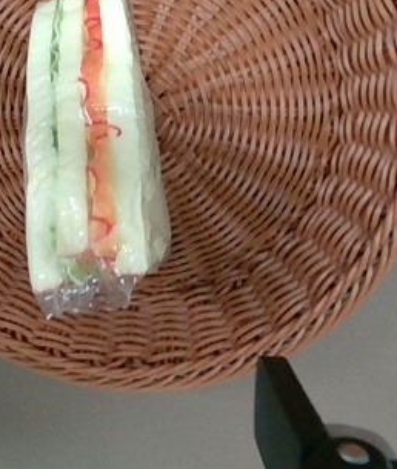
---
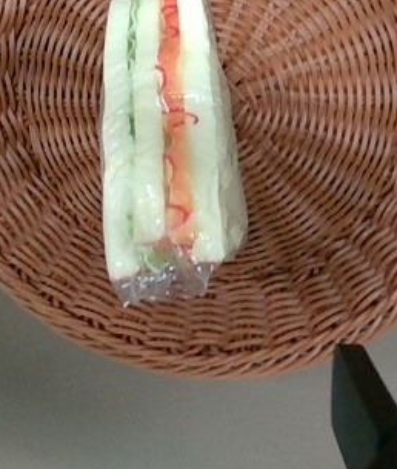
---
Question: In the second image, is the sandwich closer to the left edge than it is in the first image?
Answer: no

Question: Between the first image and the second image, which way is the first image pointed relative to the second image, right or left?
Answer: right

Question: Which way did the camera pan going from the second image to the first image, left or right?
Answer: right

